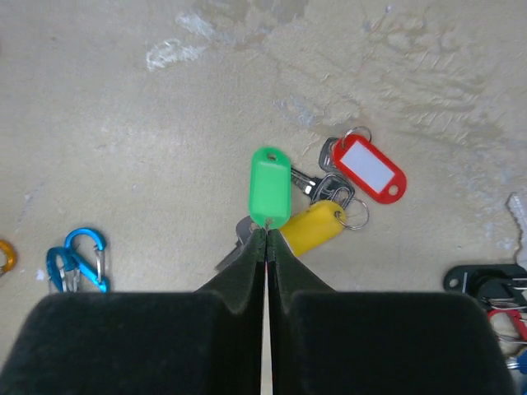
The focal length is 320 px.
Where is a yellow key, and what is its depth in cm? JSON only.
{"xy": [315, 225], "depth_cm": 18.3}
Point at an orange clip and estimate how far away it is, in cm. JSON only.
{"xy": [6, 247], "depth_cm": 19.0}
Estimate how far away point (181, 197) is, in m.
0.187
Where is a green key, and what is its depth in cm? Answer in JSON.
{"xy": [269, 195], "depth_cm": 16.0}
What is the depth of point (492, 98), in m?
0.177
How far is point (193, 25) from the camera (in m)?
0.173
